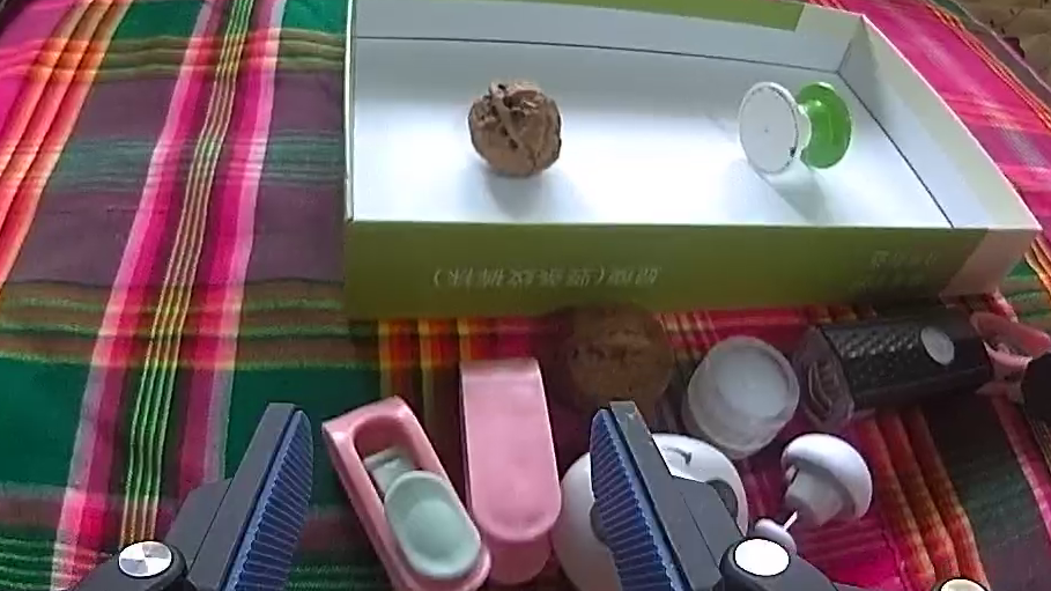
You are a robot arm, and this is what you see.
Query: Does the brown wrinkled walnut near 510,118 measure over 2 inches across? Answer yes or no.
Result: No
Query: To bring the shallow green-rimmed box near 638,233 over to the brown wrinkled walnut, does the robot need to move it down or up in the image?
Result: Up
